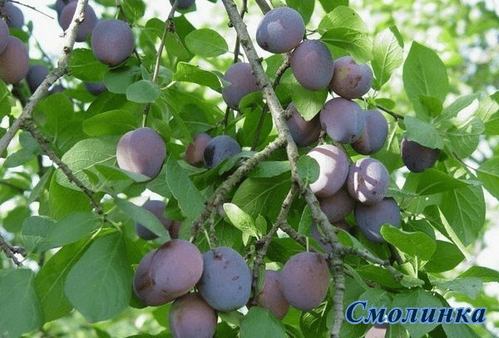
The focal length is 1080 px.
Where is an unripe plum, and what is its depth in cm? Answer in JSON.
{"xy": [224, 279], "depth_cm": 66.1}
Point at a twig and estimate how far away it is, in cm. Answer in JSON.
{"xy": [61, 164], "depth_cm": 69.5}
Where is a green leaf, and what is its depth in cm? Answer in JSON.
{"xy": [101, 280], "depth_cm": 66.2}
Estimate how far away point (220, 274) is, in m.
0.663
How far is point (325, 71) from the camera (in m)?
0.780
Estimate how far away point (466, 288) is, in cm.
68.6
